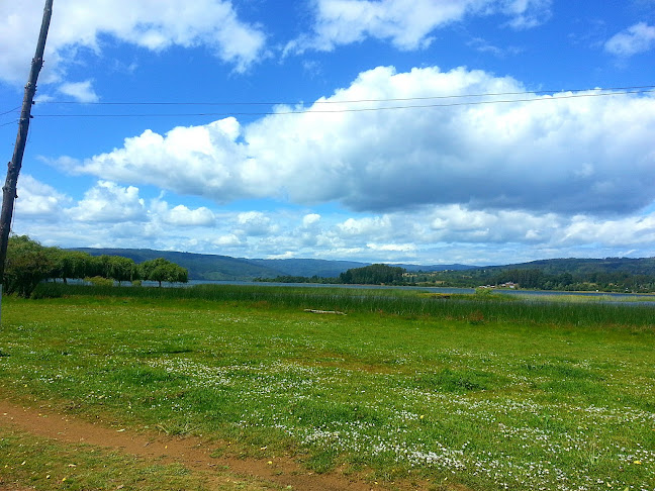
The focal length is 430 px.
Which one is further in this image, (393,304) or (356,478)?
(393,304)

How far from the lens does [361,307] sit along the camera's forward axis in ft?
143

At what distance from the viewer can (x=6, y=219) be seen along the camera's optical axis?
1578 cm

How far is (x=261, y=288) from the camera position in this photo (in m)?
67.2

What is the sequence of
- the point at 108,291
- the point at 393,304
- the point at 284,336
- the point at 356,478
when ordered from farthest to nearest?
the point at 108,291 > the point at 393,304 > the point at 284,336 > the point at 356,478

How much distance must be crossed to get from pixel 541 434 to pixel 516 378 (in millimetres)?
5899

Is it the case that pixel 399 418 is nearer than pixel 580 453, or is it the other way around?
pixel 580 453

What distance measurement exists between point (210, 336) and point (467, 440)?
15184mm

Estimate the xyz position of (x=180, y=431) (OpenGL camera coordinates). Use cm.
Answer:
(-273, -347, -806)

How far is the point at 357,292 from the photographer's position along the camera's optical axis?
72.5m

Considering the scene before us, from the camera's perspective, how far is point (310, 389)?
11.1 metres

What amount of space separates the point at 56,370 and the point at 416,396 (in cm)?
996

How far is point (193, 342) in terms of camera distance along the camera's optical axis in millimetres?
18594

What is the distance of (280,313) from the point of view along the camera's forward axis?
40.5 meters

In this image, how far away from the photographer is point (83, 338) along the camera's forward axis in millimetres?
18219

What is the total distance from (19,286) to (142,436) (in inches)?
1819

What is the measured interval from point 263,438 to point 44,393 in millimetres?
5994

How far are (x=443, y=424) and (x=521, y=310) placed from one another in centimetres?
3398

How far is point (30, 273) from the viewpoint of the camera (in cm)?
4350

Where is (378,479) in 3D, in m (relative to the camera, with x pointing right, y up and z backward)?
(0.75, -3.42, -6.34)

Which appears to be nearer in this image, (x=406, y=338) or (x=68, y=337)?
(x=68, y=337)

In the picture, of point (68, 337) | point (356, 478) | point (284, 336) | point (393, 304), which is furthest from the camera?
point (393, 304)

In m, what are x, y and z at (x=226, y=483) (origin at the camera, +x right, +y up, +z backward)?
(-1.40, -3.30, -6.02)
